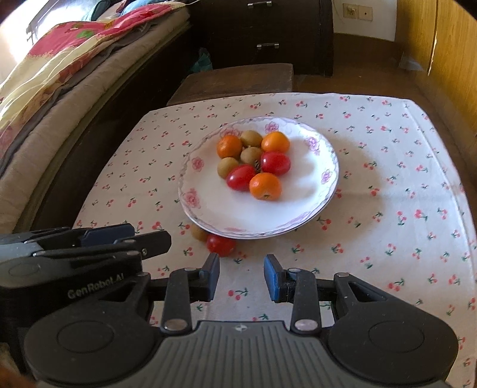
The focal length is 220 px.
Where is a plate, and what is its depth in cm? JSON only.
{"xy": [208, 215], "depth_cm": 23.8}
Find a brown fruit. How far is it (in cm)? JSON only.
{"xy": [198, 232], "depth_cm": 22.9}
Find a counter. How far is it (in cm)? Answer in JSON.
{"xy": [387, 185], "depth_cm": 22.8}
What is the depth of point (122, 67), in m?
0.400
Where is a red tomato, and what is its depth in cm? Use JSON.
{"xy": [221, 244], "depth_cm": 21.5}
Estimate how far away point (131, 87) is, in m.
0.442
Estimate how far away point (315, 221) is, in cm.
22.7
